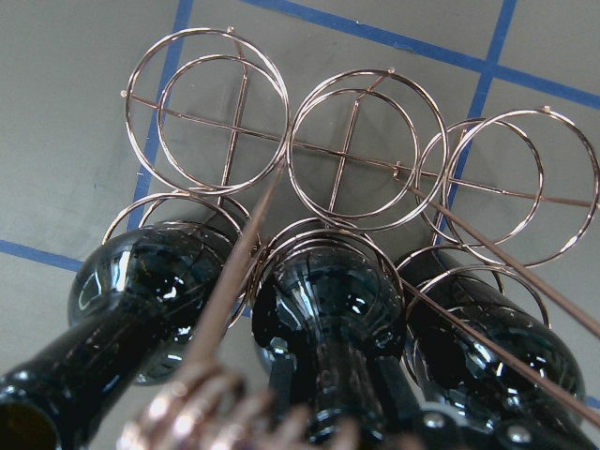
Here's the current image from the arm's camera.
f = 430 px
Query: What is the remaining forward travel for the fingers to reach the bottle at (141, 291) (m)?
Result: 0.014m.
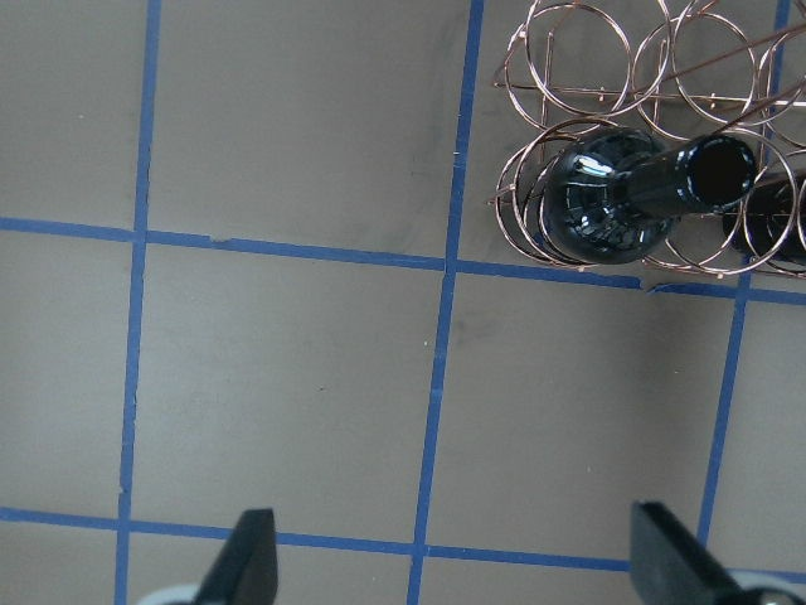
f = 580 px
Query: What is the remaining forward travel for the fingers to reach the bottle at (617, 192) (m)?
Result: 0.121m.
